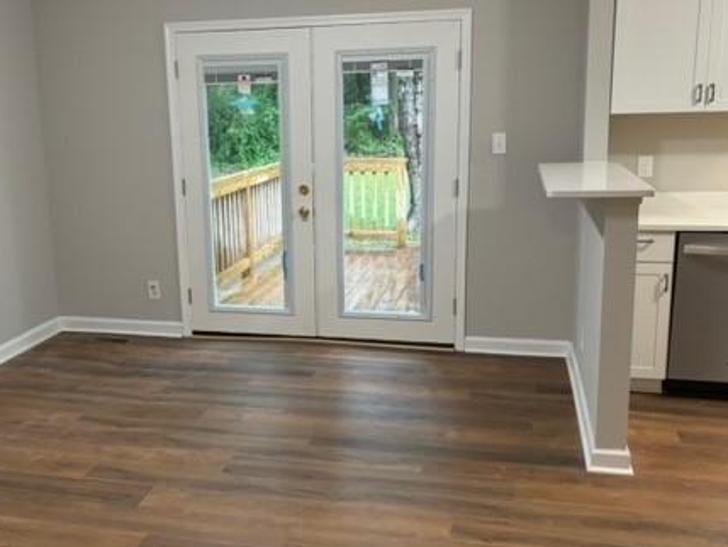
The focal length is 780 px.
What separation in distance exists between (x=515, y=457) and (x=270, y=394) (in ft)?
4.40

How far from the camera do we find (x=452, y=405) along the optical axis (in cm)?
395

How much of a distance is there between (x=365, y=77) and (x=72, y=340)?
2531 mm

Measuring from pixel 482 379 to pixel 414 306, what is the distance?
726mm

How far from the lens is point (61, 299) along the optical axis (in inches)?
203

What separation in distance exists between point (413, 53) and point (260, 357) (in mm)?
1992

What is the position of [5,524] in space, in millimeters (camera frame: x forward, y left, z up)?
(2778, 1320, -924)

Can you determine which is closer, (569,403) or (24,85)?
(569,403)

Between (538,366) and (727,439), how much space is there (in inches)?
45.4

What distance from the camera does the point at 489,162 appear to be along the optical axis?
4531 millimetres

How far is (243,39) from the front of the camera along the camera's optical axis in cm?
461

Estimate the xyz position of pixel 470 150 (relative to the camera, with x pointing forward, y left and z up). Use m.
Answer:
(4.53, -0.61, 0.71)

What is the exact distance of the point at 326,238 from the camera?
4.79 meters

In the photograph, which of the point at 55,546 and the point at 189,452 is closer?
the point at 55,546

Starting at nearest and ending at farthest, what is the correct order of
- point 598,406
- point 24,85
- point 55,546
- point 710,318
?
point 55,546, point 598,406, point 710,318, point 24,85

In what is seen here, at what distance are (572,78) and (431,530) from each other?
2690mm

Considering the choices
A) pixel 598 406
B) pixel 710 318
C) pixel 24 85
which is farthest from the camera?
pixel 24 85

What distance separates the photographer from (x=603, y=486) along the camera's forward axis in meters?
3.11

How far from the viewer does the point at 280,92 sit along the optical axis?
183 inches

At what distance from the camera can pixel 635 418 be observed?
3.79m

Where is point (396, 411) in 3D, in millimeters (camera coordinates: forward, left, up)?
(3860, -156, -681)

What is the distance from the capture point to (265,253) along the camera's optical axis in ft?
16.2

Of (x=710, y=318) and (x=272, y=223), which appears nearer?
(x=710, y=318)
